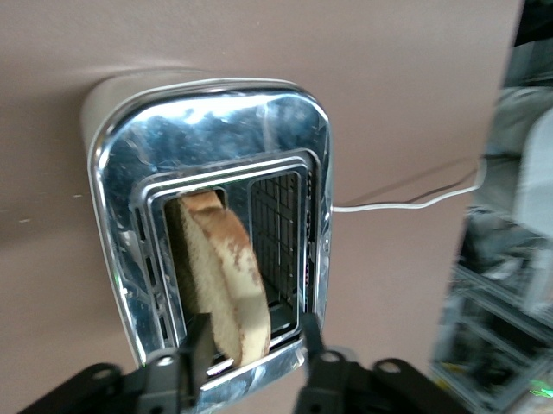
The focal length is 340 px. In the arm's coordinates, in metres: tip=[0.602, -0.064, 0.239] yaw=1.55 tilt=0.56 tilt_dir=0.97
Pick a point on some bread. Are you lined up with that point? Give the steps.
Bread: pixel (223, 276)
Going straight down, the gripper lands at: (240, 305)
Error right in the image: about -0.005 m
Error up in the image: about 0.016 m
Image right, in the arm's axes = (cos(yaw), sin(yaw)) = (cos(1.55), sin(1.55)) = (0.021, 1.000)
Image up, in the arm's axes = (-sin(yaw), cos(yaw)) = (-1.000, 0.021)
Move = error right * image right + error up * image up = -0.005 * (0.021, 1.000) + 0.016 * (-1.000, 0.021) = (-0.016, -0.005) m
Target = tip + move = (0.602, -0.064) + (-0.016, -0.005) = (0.586, -0.069) m
Length of the move = sqrt((-0.016)^2 + (-0.005)^2) = 0.017 m
Lined up (within 0.02 m)? 0.017 < 0.02, so yes
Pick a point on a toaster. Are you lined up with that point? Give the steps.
Toaster: pixel (208, 129)
Going straight down, the gripper lands at: (240, 305)
Error right in the image: about 0.003 m
Error up in the image: about 0.088 m
Image right, in the arm's axes = (cos(yaw), sin(yaw)) = (cos(1.55), sin(1.55)) = (0.021, 1.000)
Image up, in the arm's axes = (-sin(yaw), cos(yaw)) = (-1.000, 0.021)
Move = error right * image right + error up * image up = 0.003 * (0.021, 1.000) + 0.088 * (-1.000, 0.021) = (-0.088, 0.005) m
Target = tip + move = (0.602, -0.064) + (-0.088, 0.005) = (0.514, -0.059) m
Length of the move = sqrt((-0.088)^2 + 0.005^2) = 0.088 m
Lined up (within 0.02 m)? 0.088 >= 0.02, so no
